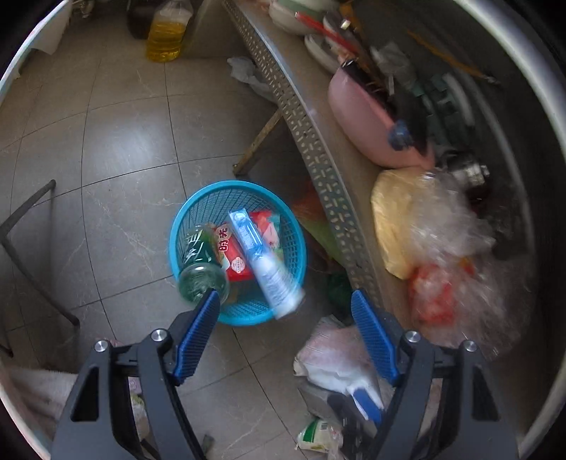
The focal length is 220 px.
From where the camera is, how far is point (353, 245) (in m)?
0.312

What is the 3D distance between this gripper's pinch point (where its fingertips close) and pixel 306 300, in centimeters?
53.8

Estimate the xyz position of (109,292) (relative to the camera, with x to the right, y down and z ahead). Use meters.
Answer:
(-0.403, 0.127, 0.375)

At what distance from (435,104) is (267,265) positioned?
526 mm

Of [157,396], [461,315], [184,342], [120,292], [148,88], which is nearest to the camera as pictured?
[157,396]

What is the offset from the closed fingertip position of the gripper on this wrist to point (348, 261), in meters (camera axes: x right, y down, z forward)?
(0.102, 0.002, 0.197)

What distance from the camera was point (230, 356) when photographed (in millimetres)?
492

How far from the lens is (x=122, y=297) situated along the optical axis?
15.38 inches

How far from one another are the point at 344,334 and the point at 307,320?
0.139 metres

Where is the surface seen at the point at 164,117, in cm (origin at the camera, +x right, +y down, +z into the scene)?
(-36.6, -37.4, 52.5)

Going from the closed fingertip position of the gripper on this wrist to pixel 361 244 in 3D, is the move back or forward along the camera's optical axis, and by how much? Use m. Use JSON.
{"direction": "forward", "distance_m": 0.169}

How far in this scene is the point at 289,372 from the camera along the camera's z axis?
561 millimetres

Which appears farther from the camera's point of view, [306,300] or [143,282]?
[306,300]

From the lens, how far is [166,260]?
1.534 ft

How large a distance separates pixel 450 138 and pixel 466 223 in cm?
30.5

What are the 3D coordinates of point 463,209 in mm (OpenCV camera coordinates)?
(293, -46, 261)

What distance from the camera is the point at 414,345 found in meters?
0.064

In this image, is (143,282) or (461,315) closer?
(461,315)

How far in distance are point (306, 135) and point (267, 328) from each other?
1.584 feet

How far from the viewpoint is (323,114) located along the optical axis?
1.049 feet

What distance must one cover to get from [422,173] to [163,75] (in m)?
0.861

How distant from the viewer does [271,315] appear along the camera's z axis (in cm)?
35.3

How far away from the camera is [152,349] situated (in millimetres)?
61

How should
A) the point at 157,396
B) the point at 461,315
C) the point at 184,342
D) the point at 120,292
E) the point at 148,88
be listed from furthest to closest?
1. the point at 148,88
2. the point at 120,292
3. the point at 461,315
4. the point at 184,342
5. the point at 157,396

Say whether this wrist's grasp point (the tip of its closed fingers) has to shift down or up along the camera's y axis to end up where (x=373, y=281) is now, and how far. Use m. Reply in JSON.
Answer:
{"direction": "down", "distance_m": 0.028}

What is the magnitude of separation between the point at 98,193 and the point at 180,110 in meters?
0.366

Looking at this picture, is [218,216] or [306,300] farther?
[306,300]
